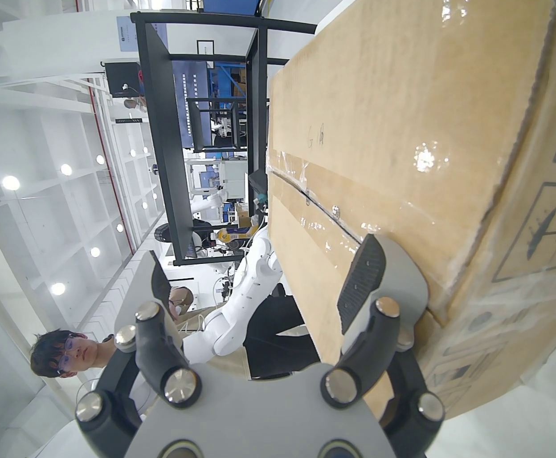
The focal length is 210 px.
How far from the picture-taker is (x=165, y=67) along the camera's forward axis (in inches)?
28.12

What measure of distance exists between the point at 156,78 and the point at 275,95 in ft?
1.909

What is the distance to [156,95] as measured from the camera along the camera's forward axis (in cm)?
61.5

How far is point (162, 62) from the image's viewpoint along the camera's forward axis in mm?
679

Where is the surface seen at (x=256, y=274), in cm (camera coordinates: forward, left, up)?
(51.5, 5.2, -11.3)

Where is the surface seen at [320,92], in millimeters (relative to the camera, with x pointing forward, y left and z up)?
(163, -32, 105)

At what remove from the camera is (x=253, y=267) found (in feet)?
1.689

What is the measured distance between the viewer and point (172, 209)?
0.738 metres

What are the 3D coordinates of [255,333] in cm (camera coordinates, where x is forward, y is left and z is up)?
(90.2, 9.9, -44.5)

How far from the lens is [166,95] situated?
2.368 feet

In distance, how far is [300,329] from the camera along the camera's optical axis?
1.003 metres

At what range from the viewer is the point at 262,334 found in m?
0.908

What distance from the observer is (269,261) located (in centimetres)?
51.5
